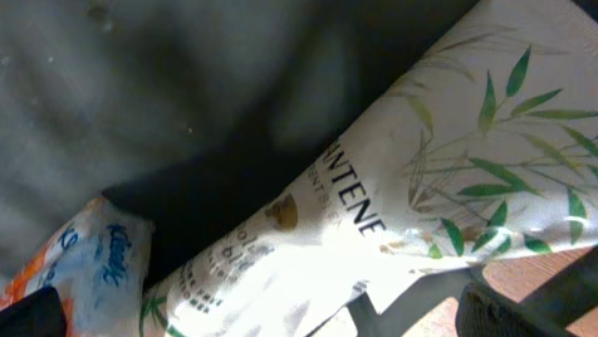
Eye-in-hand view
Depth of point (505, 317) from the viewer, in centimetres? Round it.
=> 8
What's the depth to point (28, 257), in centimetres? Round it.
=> 14
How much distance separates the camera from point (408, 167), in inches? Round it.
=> 4
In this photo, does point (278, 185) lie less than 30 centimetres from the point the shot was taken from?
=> Yes
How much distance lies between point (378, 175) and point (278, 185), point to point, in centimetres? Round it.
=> 4
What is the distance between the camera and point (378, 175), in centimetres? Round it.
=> 10
